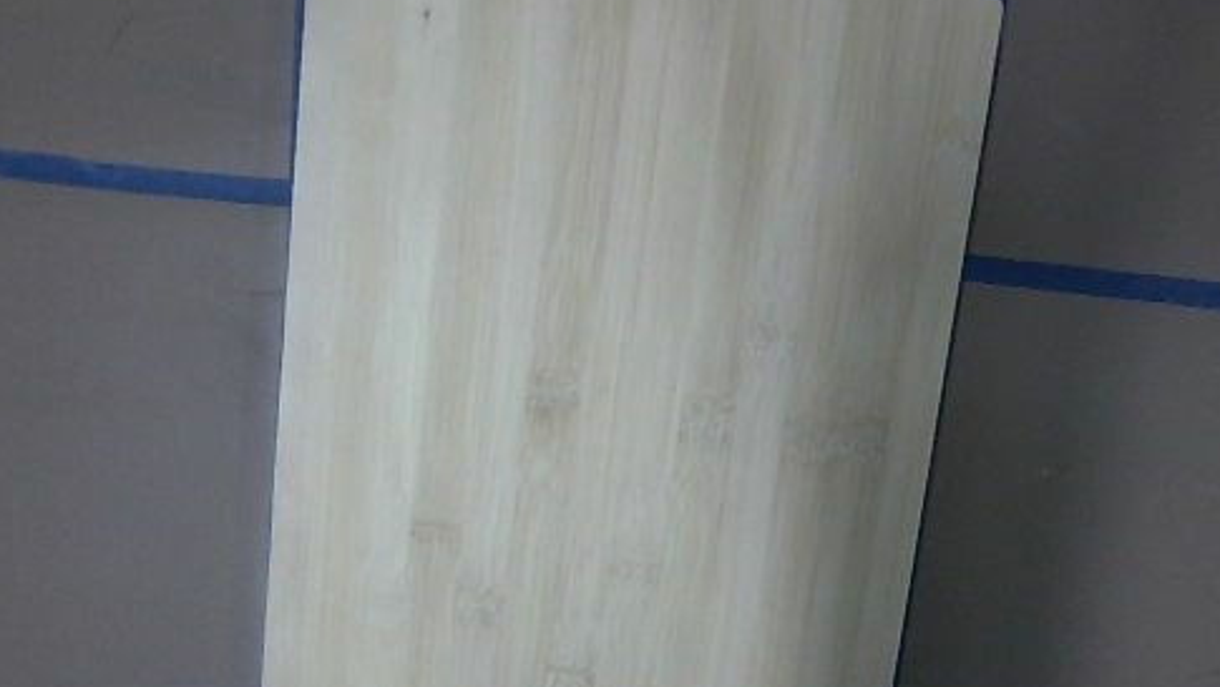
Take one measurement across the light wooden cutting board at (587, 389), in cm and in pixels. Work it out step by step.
True size ≈ 24.1 cm
Edges: (286, 351), (932, 433)
Apparent size = √((932 − 286)² + (433 − 351)²) = 651 px
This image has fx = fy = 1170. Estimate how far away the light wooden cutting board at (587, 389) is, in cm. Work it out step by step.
Distance from the camera = focal length × true size / apparent size = 1170 × 24.1 / 651 = 43.3 cm
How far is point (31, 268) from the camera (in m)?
0.438
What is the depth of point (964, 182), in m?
0.414
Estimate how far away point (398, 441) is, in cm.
43.6
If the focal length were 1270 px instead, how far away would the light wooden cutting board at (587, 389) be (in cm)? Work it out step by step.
Distance from the camera = focal length × true size / apparent size = 1270 × 24.1 / 651 = 47.0 cm
